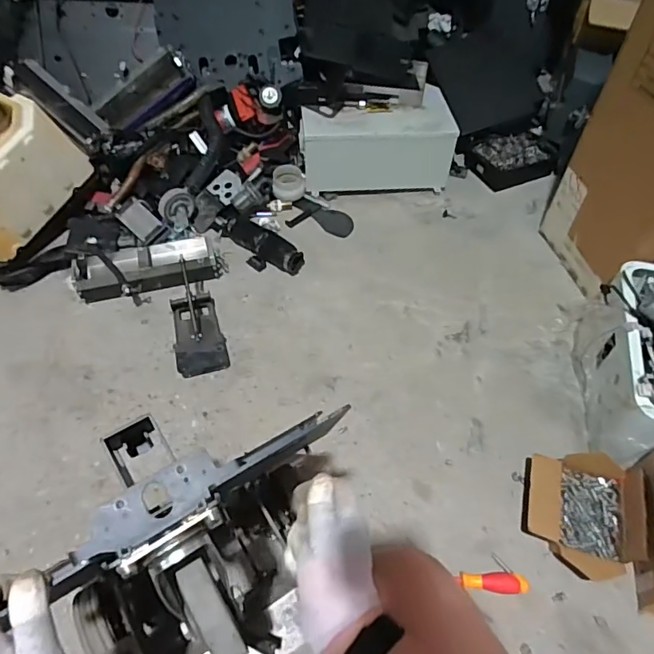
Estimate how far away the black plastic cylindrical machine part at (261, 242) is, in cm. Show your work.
Endpoints: (227, 225), (304, 263)
True span ≈ 22.6 cm
Span in the image = √((304 − 227)² + (263 − 225)²) = 86 px
Focal length ≈ 490 px
Depth = focal length × true span / span in the image = 490 × 22.6 / 86 = 128.8 cm
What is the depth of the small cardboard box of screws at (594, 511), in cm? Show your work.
Endpoints: (586, 453), (586, 580)
True span ≈ 22.5 cm
Span in the image = 580 − 453 = 127 px
Depth = focal length × true span / span in the image = 490 × 22.5 / 127 = 86.8 cm
